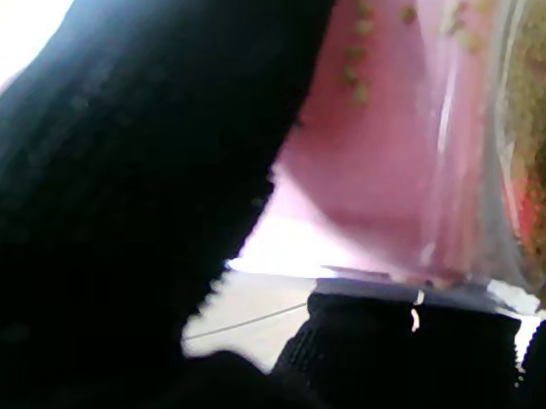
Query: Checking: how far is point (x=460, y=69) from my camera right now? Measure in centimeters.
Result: 7.2
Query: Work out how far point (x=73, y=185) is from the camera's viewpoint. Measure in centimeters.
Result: 5.6
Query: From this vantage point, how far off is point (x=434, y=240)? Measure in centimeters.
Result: 7.3
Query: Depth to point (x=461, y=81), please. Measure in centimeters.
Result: 7.2
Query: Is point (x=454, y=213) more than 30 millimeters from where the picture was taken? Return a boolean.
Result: True
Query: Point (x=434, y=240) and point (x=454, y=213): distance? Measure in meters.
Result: 0.005
